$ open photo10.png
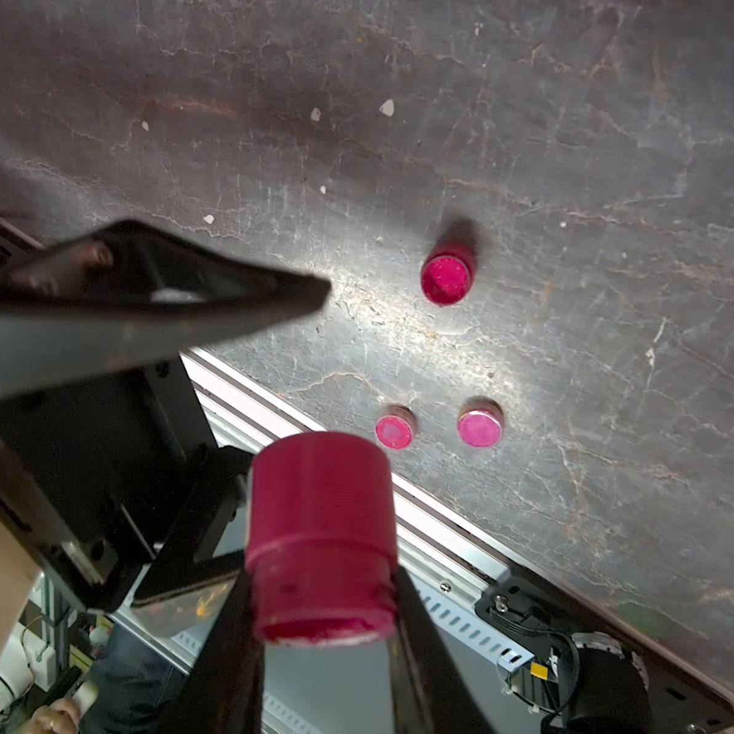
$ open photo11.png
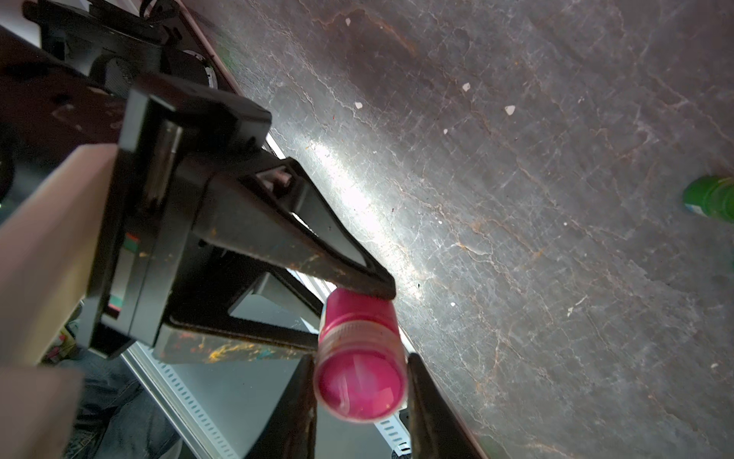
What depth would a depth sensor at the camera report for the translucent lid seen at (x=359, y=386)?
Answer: 0.088 meters or so.
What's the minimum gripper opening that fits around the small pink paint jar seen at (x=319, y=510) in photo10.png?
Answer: Somewhere near 0.031 meters.
